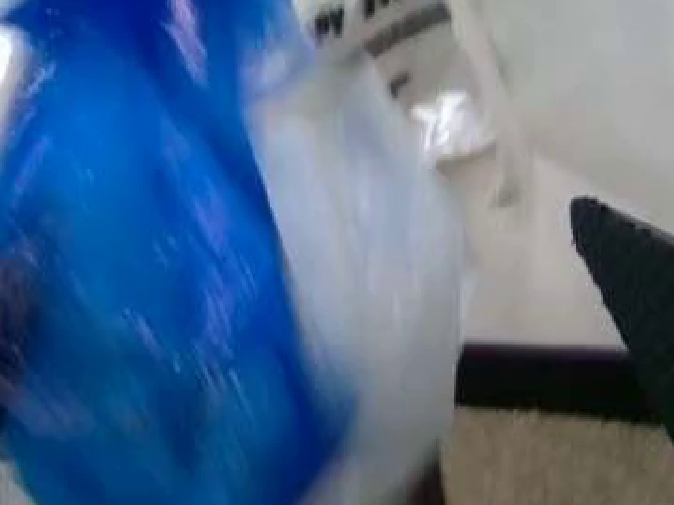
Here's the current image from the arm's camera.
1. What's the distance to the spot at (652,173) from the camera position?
45.2 cm
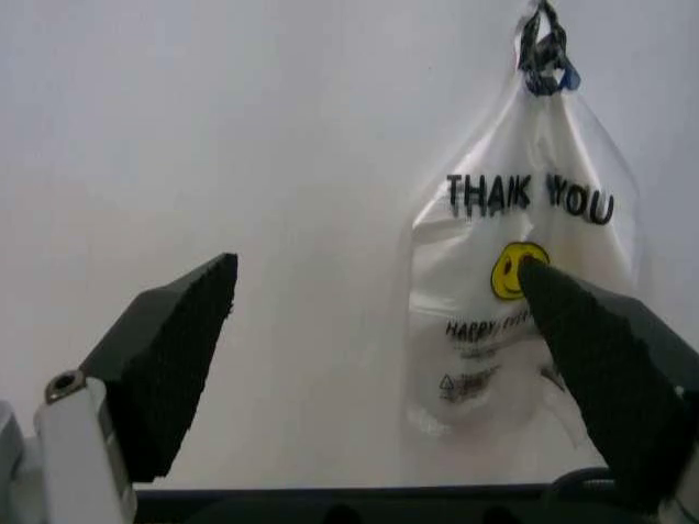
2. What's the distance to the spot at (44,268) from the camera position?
48.7 cm
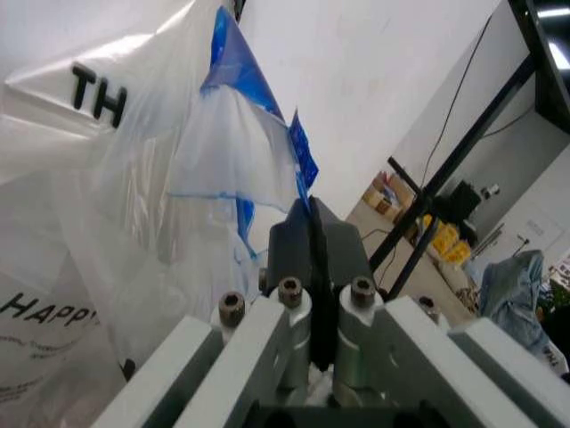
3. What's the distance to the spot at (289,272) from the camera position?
9.9 cm
